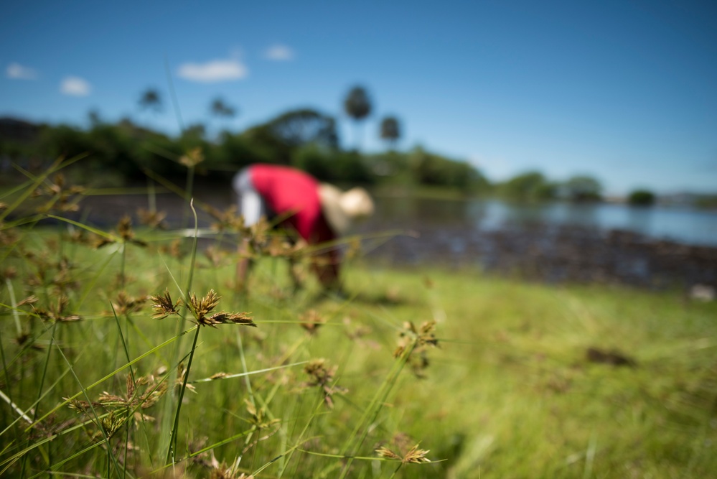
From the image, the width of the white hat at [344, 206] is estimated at 1.0 ft.
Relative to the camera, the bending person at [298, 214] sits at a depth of 8.3 ft.
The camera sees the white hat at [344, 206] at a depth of 9.5 ft.
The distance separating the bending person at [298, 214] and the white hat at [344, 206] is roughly 1.6 ft.
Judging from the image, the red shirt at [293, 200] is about 2.3 ft long.
